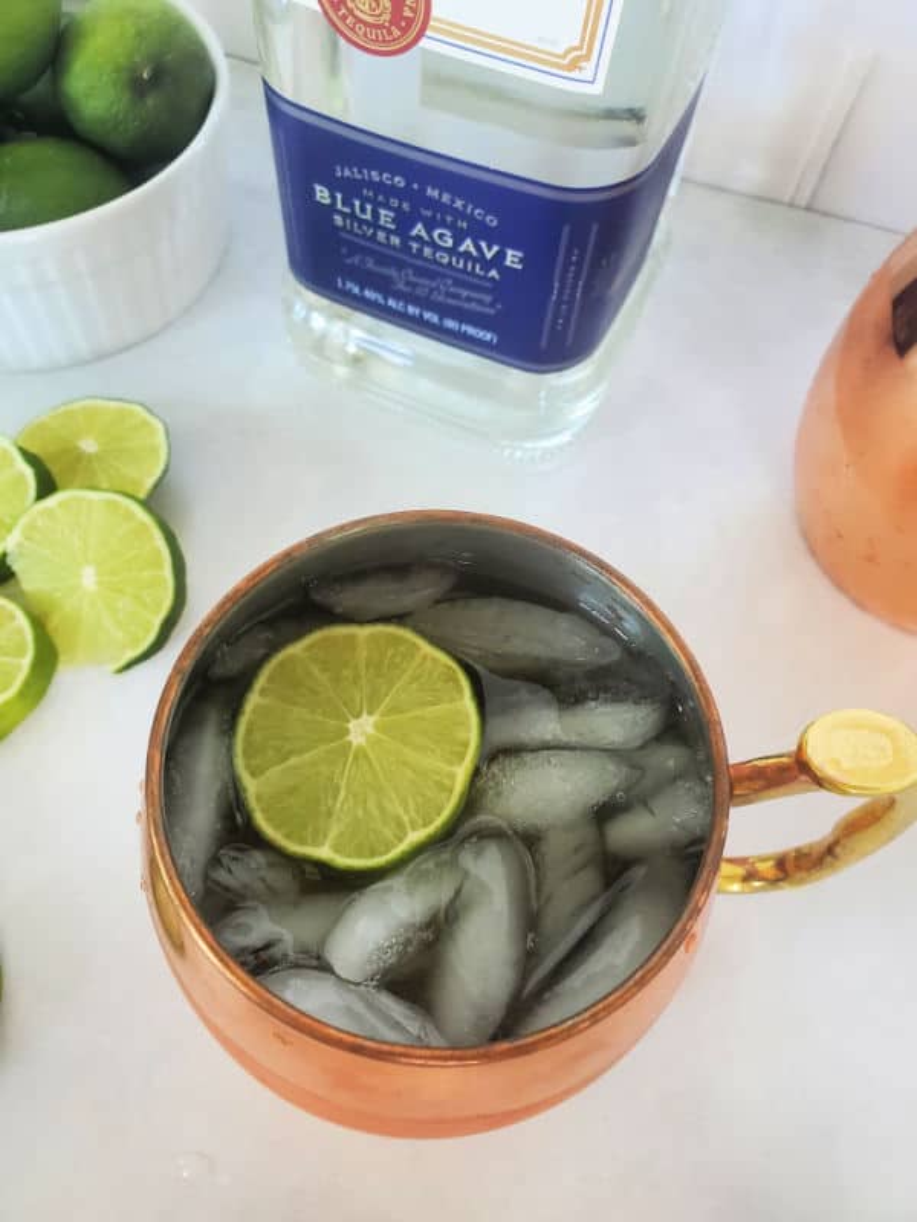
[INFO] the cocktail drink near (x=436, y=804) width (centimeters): 8
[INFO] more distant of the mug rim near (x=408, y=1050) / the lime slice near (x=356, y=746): lime slice
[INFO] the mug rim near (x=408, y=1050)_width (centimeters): 9
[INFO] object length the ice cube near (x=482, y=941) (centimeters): 4
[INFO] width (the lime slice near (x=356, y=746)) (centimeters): 4
